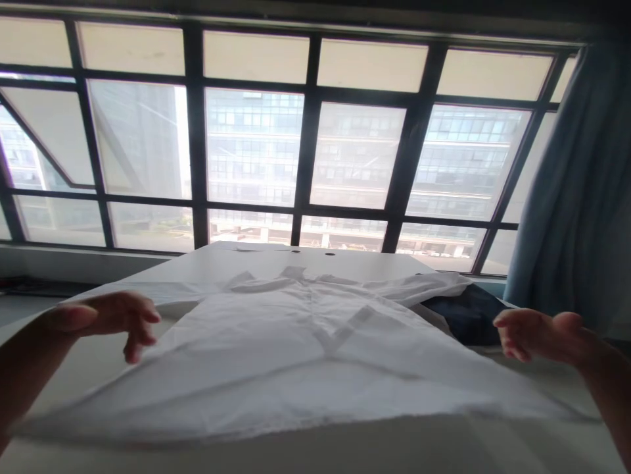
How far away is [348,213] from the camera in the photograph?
1.689 metres

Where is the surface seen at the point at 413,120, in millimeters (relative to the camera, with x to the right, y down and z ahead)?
(756, -1199, 1654)

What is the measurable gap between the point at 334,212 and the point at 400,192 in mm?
569

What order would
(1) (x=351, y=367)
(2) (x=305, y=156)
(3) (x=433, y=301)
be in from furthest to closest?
(2) (x=305, y=156)
(3) (x=433, y=301)
(1) (x=351, y=367)

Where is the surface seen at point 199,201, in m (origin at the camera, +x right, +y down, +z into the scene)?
(-0.996, -0.405, 1.787)

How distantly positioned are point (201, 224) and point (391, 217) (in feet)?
5.356

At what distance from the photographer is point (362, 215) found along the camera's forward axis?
5.666ft

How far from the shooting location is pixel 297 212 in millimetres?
1690

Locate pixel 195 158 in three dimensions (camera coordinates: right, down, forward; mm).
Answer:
(-937, -814, 1636)

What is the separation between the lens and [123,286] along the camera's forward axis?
62.8 cm

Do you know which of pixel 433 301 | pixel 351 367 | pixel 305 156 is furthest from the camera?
pixel 305 156

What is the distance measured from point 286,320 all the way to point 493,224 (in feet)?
7.856

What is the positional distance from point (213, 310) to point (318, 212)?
136.9 cm

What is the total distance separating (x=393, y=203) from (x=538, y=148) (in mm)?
1340

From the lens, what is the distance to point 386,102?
159.0cm

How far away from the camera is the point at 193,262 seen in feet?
3.002

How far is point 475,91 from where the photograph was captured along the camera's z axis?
5.538ft

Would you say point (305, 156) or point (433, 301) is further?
point (305, 156)

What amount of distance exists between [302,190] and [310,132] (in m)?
0.558

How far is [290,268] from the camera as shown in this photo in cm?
77.9

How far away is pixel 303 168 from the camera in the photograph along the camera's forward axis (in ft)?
5.303
